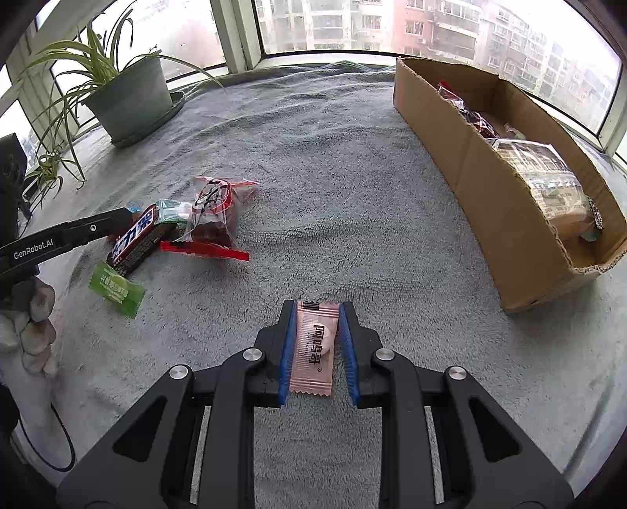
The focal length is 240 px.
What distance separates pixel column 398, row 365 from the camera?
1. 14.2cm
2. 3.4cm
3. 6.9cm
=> 3.
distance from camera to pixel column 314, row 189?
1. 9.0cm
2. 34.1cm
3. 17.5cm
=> 3.
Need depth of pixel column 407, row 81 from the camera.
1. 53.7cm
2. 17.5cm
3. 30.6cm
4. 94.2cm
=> 2.
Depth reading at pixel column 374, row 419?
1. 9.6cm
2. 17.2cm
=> 1.
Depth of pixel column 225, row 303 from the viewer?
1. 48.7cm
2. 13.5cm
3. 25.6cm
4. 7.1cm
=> 2.
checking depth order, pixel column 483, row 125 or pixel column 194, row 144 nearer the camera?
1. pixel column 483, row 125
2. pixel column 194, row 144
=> 1.
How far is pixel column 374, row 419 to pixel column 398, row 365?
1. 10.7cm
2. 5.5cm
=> 2.
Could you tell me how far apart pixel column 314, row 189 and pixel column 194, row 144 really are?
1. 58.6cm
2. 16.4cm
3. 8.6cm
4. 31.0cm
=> 2.
